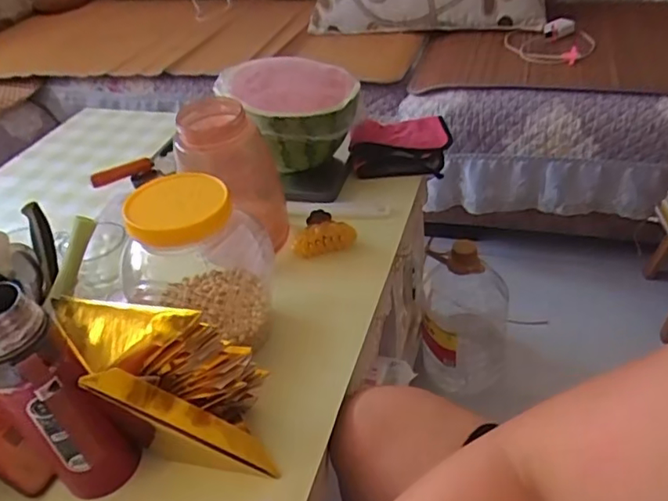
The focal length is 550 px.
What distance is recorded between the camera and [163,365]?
500 mm

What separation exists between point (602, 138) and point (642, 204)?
0.616 feet

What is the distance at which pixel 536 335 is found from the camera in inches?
48.69

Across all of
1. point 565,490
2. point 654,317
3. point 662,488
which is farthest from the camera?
point 654,317

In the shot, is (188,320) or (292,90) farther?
(292,90)

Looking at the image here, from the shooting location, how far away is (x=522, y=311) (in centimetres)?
125.7

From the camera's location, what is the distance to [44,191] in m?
0.931

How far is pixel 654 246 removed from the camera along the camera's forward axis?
1311 mm

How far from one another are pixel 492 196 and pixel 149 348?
985mm

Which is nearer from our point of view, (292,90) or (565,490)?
(565,490)

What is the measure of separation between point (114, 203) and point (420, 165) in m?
0.488

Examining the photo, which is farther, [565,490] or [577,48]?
[577,48]

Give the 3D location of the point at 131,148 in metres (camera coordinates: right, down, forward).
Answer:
(-0.361, -0.184, 1.017)

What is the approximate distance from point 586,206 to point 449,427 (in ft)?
2.951

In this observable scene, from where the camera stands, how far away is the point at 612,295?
1.275m

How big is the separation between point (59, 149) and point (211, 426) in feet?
2.491

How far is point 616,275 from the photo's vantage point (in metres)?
1.333

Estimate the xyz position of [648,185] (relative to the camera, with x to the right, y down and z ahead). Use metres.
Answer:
(0.685, -0.141, 1.163)

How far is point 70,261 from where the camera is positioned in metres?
0.571

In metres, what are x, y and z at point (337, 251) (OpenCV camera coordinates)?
(0.006, 0.002, 0.737)

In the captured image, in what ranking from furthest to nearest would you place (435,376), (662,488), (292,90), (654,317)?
(654,317) > (435,376) > (292,90) > (662,488)

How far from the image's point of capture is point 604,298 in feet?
4.167

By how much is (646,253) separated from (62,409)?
1348mm
